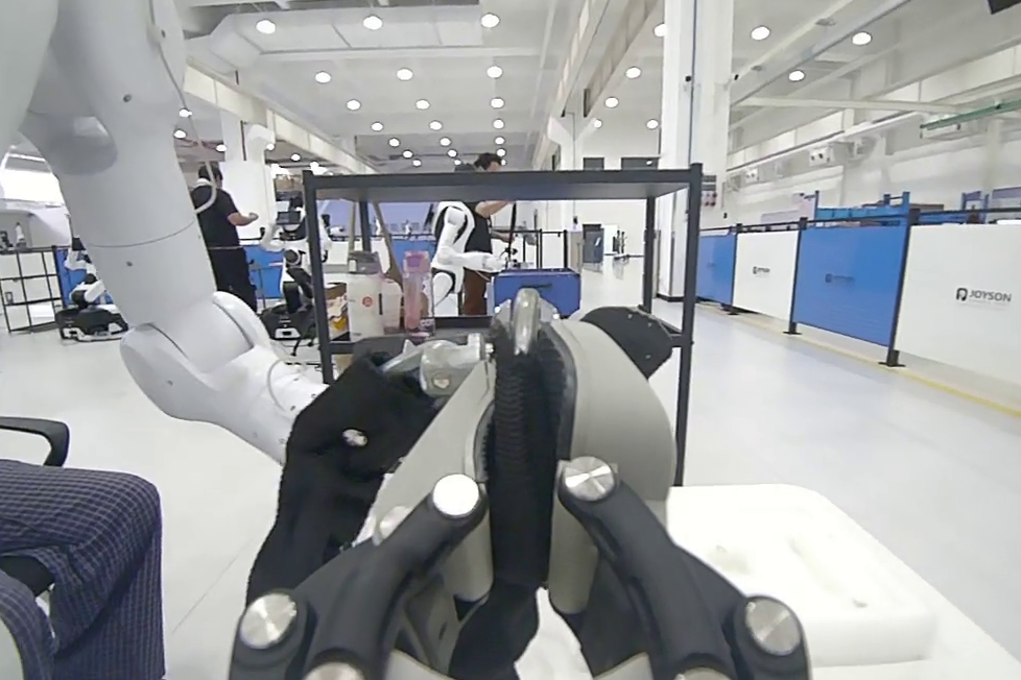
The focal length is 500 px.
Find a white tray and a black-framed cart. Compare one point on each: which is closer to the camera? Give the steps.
White tray: at (808, 561), depth ≈ 48.4 cm
Black-framed cart: at (500, 184), depth ≈ 94.8 cm
Compare the depths: 48.4 < 94.8
Answer: white tray
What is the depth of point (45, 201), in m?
5.51
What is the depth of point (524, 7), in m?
6.66
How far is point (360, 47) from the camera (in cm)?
669.4
